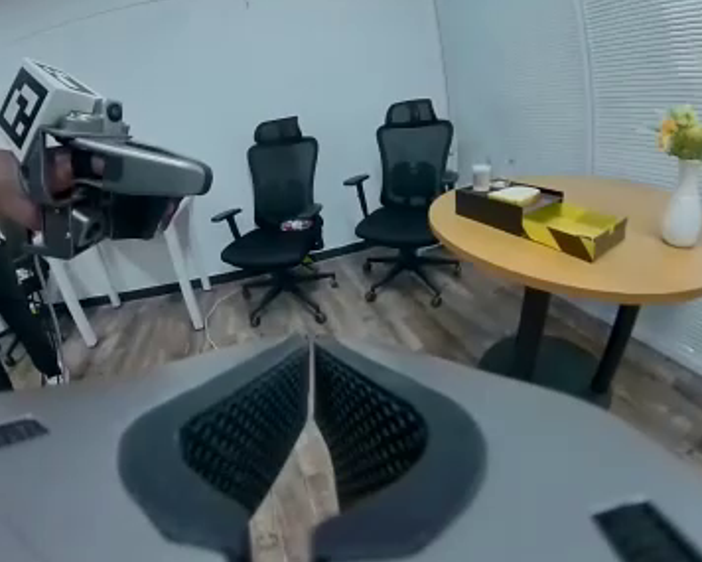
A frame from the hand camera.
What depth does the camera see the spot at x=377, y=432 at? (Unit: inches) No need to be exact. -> Around 3 inches.
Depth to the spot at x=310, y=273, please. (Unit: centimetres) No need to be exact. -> It's about 217 centimetres away.
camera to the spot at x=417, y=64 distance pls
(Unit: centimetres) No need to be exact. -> 186 centimetres, roughly.
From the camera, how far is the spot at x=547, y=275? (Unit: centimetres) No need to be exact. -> The spot at x=547, y=275 sits about 57 centimetres away.
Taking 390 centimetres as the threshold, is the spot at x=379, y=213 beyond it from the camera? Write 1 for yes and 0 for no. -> 0
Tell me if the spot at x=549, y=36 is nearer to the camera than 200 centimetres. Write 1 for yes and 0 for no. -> 1
